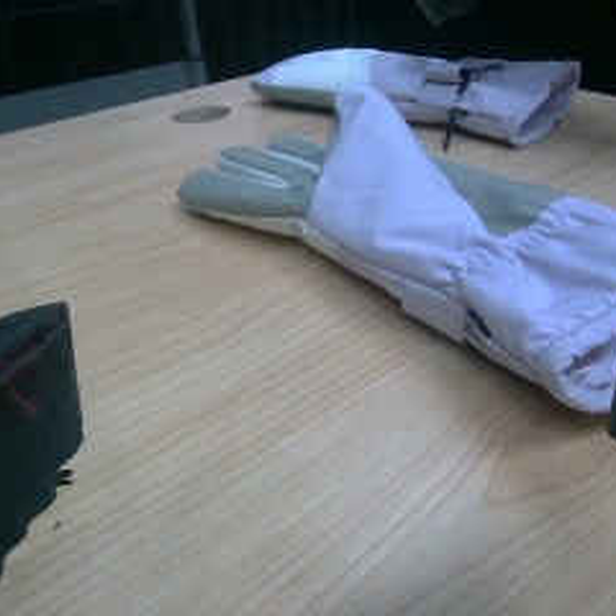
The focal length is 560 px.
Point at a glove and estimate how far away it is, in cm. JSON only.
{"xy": [501, 98], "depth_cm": 35.2}
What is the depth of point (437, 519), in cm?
14.6
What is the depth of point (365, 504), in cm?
15.1
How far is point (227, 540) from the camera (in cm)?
14.5
